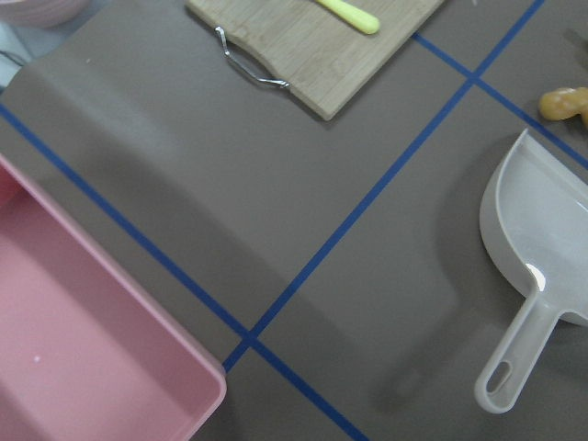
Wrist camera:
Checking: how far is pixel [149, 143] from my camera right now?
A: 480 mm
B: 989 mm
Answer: A
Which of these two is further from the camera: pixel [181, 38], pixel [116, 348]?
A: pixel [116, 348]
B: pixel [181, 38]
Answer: B
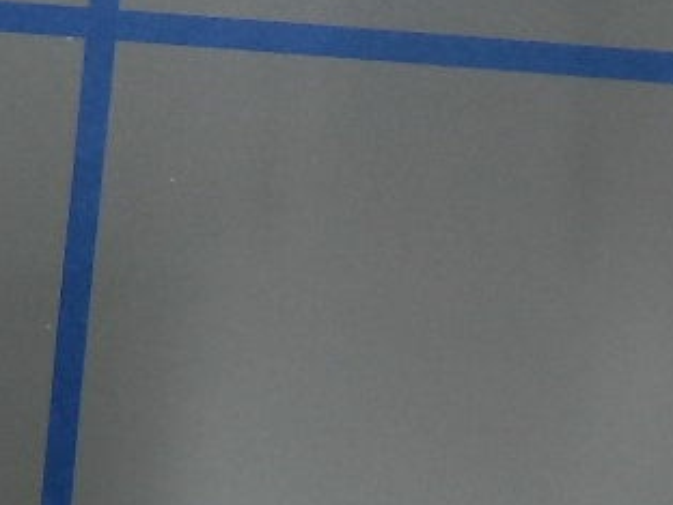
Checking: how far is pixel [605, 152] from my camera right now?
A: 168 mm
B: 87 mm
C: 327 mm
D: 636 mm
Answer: C
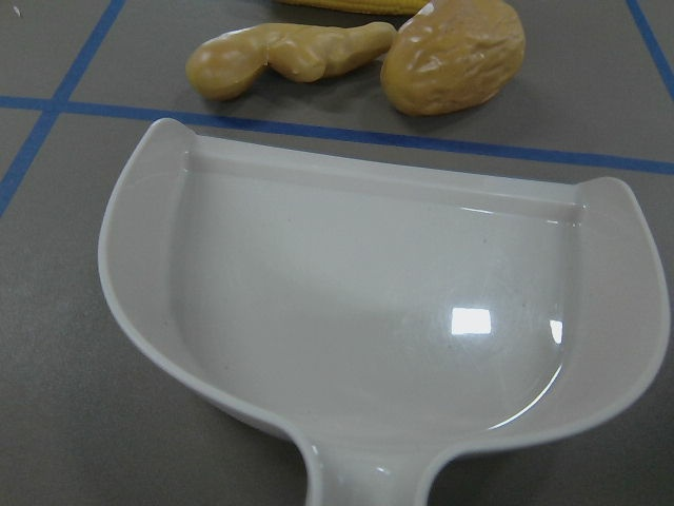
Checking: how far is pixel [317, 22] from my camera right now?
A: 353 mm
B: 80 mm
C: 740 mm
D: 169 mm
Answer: A
